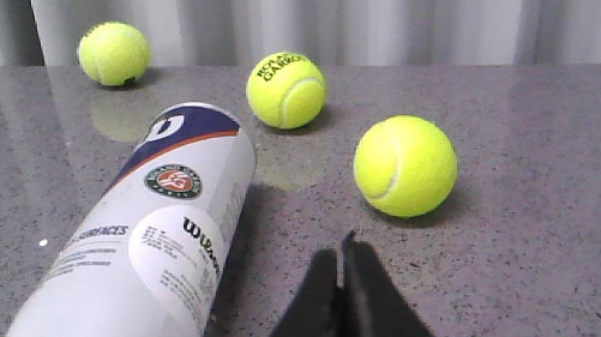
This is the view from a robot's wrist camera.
Given the gripper's current pointing direction, how far ahead of the fingertips is the tennis ball at (404, 163)?
21.8 centimetres
How far must the arm move sideways so the gripper is aligned with the tennis ball at (404, 163)?
4.0 centimetres to the right
